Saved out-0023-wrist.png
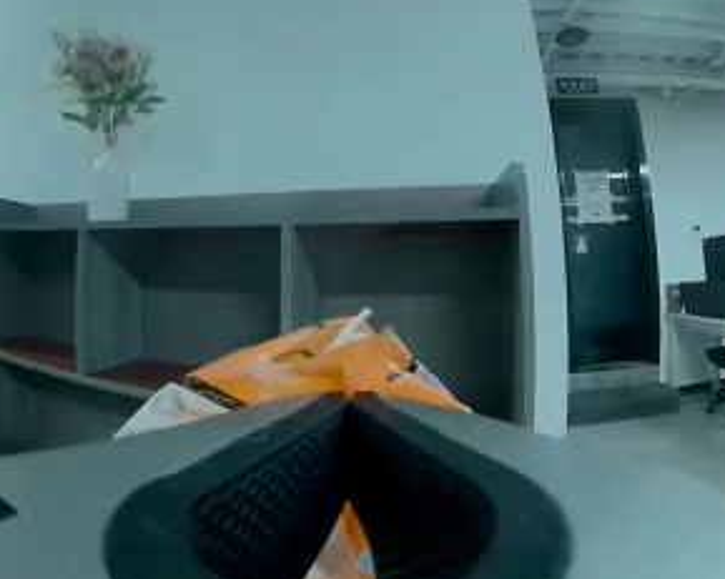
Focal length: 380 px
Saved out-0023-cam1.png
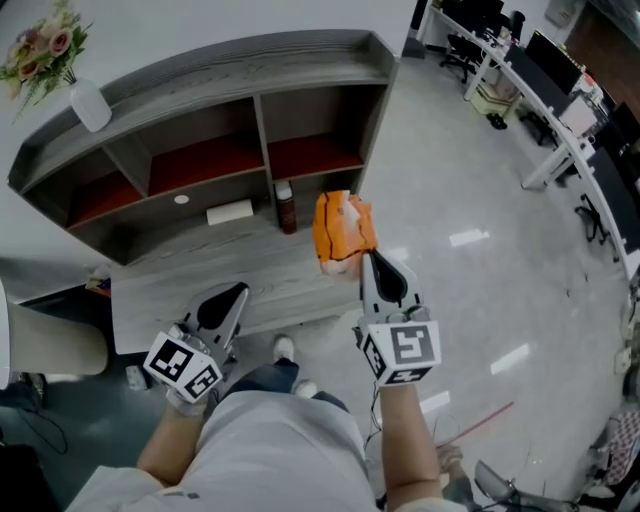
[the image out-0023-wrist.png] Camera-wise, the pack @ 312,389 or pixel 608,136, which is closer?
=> the pack @ 312,389
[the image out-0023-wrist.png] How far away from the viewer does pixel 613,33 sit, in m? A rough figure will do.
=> 1.9m
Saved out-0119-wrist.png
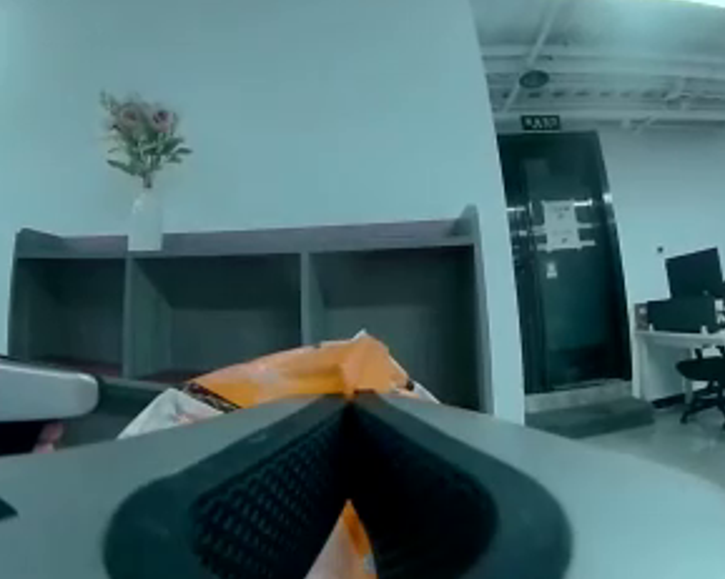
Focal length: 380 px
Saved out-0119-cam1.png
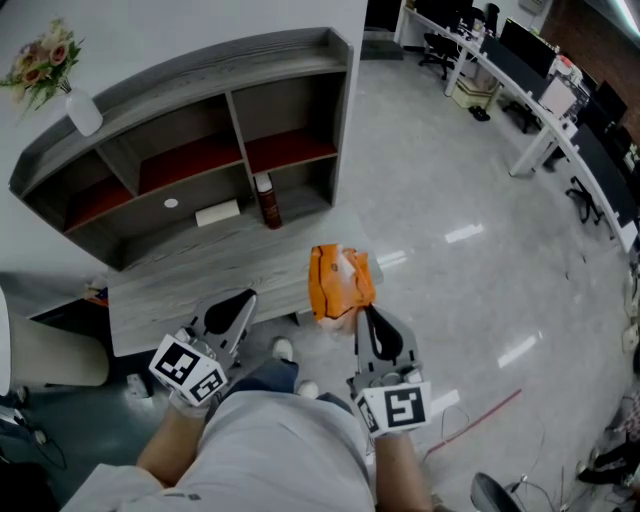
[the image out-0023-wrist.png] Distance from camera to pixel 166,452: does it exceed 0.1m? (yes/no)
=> no
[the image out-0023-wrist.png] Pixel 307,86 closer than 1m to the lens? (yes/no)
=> yes
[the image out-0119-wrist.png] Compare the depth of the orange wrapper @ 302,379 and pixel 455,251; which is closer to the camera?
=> the orange wrapper @ 302,379
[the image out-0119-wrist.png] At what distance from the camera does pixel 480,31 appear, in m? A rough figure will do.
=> 2.0m
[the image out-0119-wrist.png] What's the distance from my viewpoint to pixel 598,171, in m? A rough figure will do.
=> 3.2m
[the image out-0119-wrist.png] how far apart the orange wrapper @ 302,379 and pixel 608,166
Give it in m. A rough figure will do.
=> 4.0m
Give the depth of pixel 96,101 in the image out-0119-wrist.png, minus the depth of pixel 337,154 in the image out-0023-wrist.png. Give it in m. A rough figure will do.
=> 0.2m
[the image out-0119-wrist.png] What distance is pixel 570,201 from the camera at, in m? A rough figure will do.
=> 3.2m
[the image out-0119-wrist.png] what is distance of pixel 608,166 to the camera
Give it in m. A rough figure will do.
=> 3.1m
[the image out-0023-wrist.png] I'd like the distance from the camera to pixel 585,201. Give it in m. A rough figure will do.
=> 2.9m
